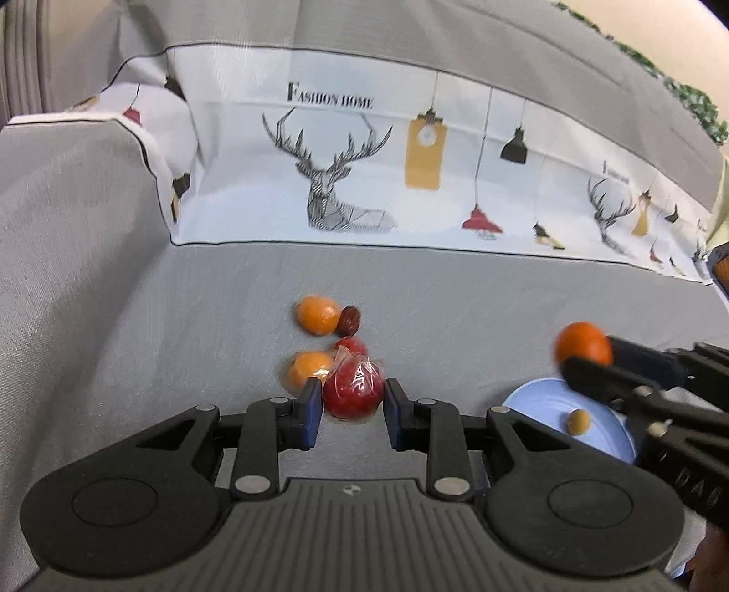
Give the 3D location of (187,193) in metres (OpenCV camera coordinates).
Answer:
(-0.224, -0.147, 0.396)

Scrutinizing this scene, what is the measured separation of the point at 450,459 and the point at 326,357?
20.4 centimetres

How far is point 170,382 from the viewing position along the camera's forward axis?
0.839ft

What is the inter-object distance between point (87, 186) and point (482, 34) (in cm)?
56.0

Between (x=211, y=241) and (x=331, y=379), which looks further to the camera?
(x=211, y=241)

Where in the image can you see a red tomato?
(353, 345)

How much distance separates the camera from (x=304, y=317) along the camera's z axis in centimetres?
31.0

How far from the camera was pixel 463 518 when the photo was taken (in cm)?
5.0

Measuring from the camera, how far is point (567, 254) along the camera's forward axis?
512 millimetres

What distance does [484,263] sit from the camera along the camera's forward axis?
0.449 meters

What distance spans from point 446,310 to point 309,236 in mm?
191

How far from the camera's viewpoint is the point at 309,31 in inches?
14.11

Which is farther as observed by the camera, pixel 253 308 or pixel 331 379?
pixel 253 308

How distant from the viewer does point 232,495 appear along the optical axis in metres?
0.057

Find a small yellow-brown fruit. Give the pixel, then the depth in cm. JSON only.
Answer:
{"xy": [579, 421], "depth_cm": 27.2}

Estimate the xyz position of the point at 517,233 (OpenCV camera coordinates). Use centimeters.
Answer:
(27.5, -11.9, 52.3)

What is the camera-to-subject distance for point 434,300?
382 mm

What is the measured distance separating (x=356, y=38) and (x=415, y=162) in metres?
0.216

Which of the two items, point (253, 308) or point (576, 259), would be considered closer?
point (253, 308)

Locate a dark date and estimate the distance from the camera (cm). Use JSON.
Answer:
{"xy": [350, 319], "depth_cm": 31.9}

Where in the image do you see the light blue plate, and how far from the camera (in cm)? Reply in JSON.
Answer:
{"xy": [538, 403], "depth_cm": 29.4}
